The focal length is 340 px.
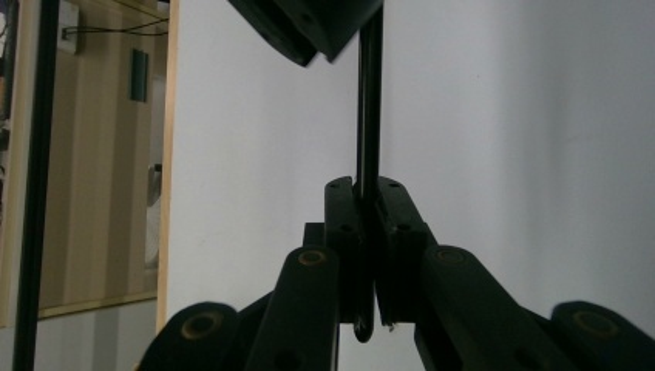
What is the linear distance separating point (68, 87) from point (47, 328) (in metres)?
0.853

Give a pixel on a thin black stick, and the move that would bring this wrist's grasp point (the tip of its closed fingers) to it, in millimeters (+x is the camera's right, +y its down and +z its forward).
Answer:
(369, 116), offset (1, -25, -24)

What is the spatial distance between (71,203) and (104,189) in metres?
0.114

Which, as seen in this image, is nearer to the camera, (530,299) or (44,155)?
(530,299)

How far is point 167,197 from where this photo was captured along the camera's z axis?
497mm

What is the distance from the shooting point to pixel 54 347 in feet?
3.658

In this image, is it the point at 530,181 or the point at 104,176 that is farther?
the point at 104,176

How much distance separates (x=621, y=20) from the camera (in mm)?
125

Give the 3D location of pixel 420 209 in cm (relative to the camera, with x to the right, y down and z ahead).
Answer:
(5.1, 1.3, 18.0)

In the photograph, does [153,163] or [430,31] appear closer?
[430,31]

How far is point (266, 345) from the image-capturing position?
5.0 centimetres

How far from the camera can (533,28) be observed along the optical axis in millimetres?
145

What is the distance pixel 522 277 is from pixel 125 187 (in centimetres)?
150.2

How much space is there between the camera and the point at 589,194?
12.9 cm

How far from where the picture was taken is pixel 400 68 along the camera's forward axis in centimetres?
19.3

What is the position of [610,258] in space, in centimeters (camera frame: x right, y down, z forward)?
(10.6, 2.8, 12.4)

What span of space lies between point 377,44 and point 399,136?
0.377ft

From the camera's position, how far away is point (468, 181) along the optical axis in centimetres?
16.2
